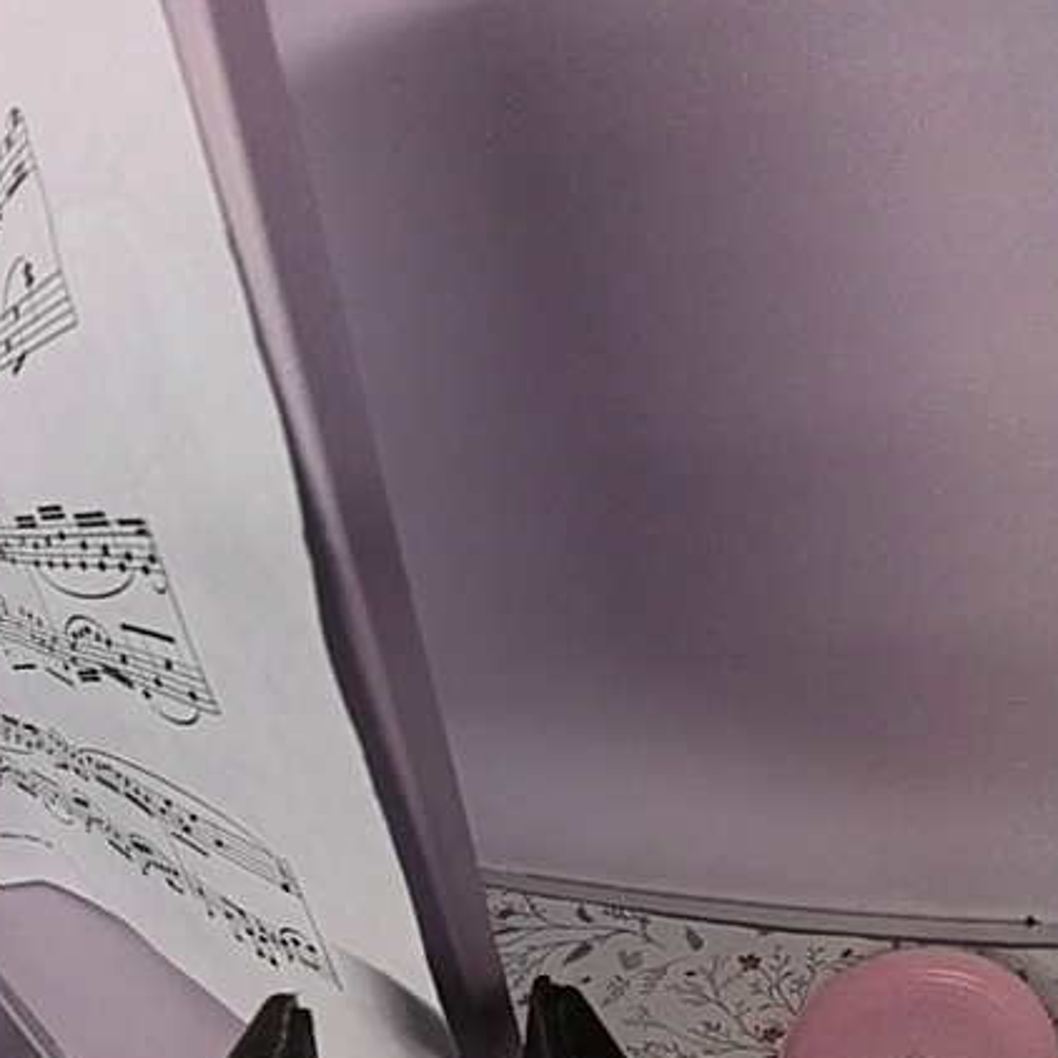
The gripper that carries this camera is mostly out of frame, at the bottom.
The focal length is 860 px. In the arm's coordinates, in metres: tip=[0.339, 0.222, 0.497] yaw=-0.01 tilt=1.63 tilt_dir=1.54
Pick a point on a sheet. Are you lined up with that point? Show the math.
Sheet: at (124, 725)
Going straight down, the gripper lands at: (421, 1025)
Offset right in the picture ~ -0.032 m
Offset up in the picture ~ 0.033 m
Picture right, in the arm's axes = (cos(yaw), sin(yaw)) = (cos(-0.01), sin(-0.01)) = (1.000, -0.010)
Picture up, in the arm's axes = (-sin(yaw), cos(yaw)) = (0.010, 1.000)
Move = offset right * picture right + offset up * picture up = -0.032 * (1.000, -0.010) + 0.033 * (0.010, 1.000) = (-0.032, 0.033) m
Goal = tip + move = (0.339, 0.222) + (-0.032, 0.033) = (0.307, 0.255) m
Distance to move = sqrt((-0.032)**2 + 0.033**2) = 0.046 m
Lined up (within 0.02 m)? 0.046 >= 0.02, so no
